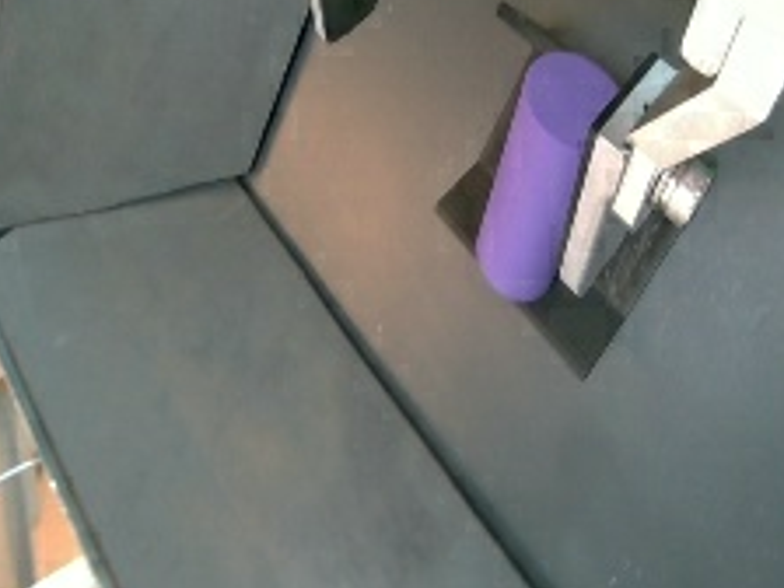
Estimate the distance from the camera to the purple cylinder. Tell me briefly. Somewhere near 278 millimetres.
